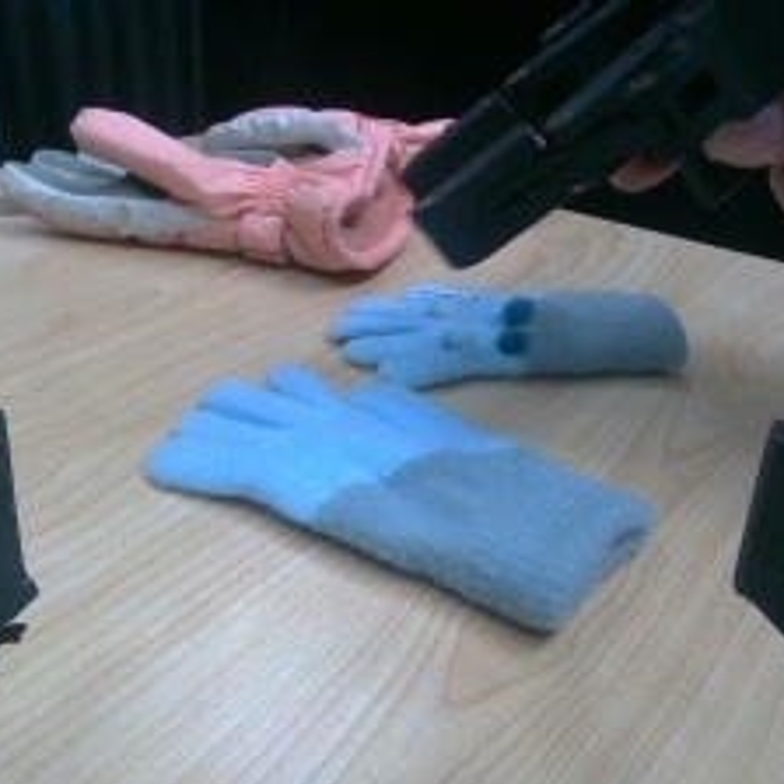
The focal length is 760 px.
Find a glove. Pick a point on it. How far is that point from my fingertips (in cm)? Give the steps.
Where the fingertips would meet: at (372, 471), depth ≈ 11.4 cm
Glove: at (449, 334), depth ≈ 29.5 cm
Forward = object depth - fingertip depth = 29.5 - 11.4 = 18.1 cm
Right of the fingertips ≈ 4.5 cm
Down from the fingertips ≈ -4.1 cm
Distance = √(forward² + right² + down²) = √(18.1² + 4.5² + (-4.1)²) = 19.1 cm
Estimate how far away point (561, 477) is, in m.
0.207
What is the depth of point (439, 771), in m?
0.145
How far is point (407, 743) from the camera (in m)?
0.150
